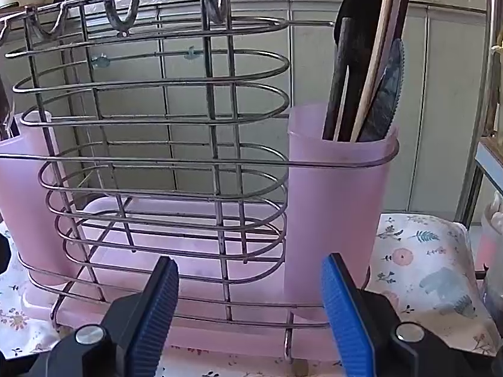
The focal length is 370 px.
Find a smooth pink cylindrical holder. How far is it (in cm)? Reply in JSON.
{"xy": [333, 211], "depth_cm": 17.9}
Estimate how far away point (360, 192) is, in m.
0.173
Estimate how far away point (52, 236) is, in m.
0.234
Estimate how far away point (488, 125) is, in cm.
53.9
